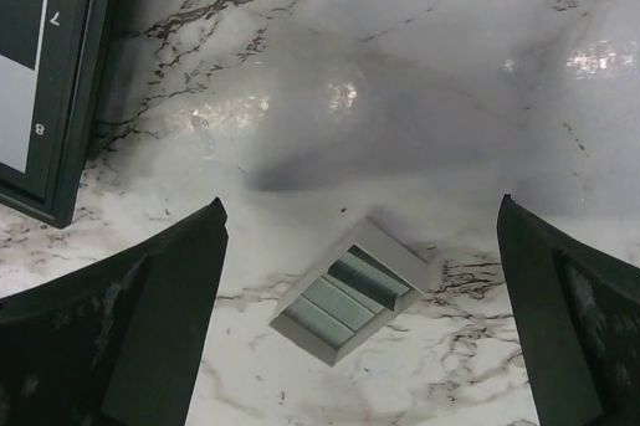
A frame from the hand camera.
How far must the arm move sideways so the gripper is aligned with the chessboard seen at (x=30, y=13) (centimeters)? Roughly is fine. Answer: 8 centimeters to the left.
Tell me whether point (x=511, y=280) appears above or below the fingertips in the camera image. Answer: Below.
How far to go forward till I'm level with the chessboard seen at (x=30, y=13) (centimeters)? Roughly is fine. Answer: 2 centimeters.
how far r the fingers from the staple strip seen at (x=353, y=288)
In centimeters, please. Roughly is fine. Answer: 4 centimeters.
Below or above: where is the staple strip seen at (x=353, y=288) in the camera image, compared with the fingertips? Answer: Below.
